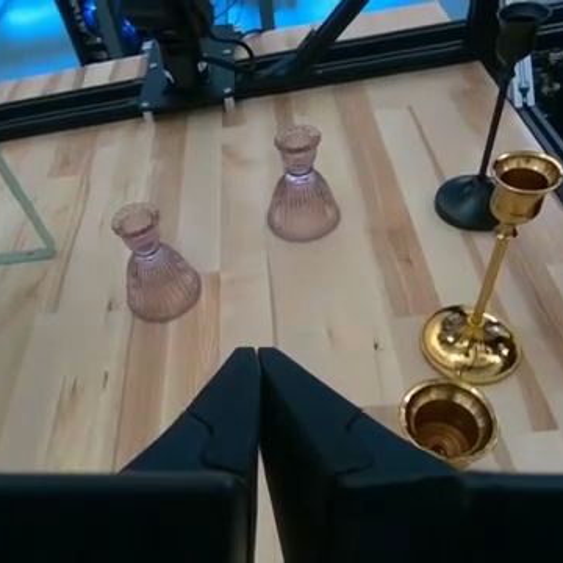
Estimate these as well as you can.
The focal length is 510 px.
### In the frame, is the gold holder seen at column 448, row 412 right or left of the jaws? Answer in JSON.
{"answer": "right"}

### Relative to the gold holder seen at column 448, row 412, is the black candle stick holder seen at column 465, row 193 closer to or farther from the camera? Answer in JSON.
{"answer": "farther"}

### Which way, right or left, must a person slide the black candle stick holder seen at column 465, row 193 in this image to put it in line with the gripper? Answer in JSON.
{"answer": "left"}

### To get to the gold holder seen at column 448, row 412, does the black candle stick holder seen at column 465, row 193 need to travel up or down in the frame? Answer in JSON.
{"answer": "down"}

